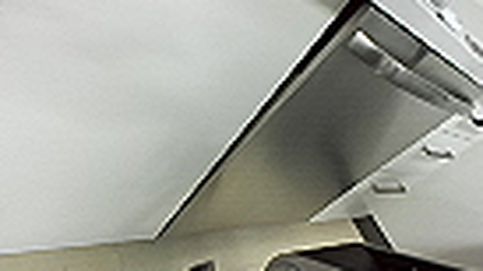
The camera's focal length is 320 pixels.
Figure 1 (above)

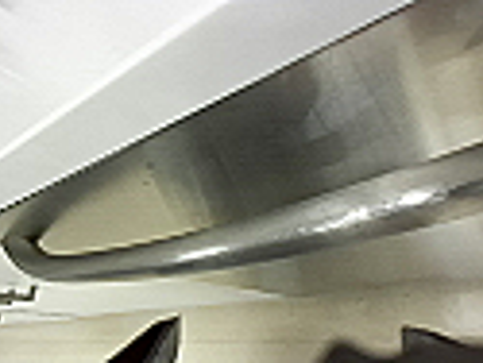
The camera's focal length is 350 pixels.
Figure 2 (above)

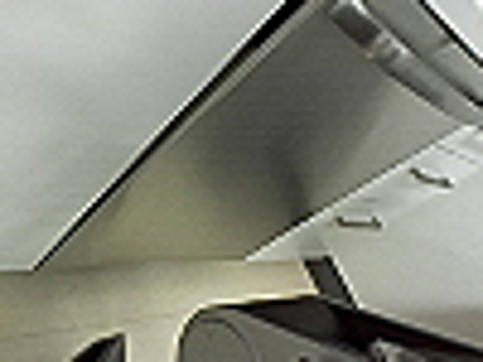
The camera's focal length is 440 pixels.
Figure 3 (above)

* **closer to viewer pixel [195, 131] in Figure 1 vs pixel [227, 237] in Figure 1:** pixel [195, 131] in Figure 1
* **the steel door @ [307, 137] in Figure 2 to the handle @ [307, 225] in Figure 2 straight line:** 58 millimeters
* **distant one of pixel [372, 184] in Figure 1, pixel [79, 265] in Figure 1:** pixel [372, 184] in Figure 1
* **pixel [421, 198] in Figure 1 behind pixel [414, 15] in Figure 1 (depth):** 877 millimeters
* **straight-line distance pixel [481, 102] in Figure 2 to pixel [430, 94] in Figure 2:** 34 millimeters
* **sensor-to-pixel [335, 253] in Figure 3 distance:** 1585 millimeters
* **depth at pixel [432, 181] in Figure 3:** 1205 millimeters
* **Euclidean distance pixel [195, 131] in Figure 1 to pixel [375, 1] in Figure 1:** 338 millimeters
